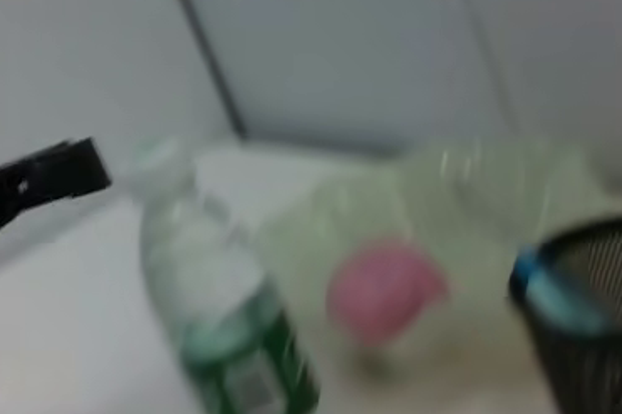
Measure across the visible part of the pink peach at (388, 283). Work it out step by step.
True size ≈ 5.9 cm
Opposite edges: (344, 328), (421, 251)
Size in pixels = √((421 - 344)² + (328 - 251)²) = 109 px
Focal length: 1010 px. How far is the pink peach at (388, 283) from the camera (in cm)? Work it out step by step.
Depth = focal length × true size / size in pixels = 1010 × 5.9 / 109 = 54.7 cm
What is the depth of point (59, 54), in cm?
94.6
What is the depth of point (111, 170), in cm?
98.2
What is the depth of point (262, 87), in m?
0.953
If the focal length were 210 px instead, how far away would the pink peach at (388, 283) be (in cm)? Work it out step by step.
Depth = focal length × true size / size in pixels = 210 × 5.9 / 109 = 11.4 cm
